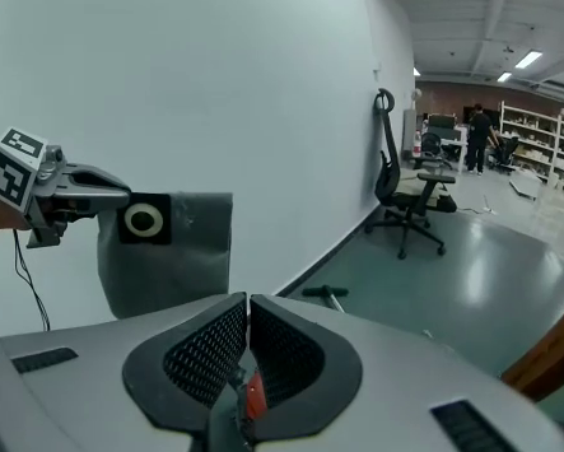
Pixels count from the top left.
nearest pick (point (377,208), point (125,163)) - point (125,163)
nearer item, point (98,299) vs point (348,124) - point (98,299)
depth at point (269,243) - 34.4 inches
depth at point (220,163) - 22.0 inches
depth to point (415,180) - 48.0 inches
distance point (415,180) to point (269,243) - 44.3 inches
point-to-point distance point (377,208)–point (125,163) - 80.3 inches
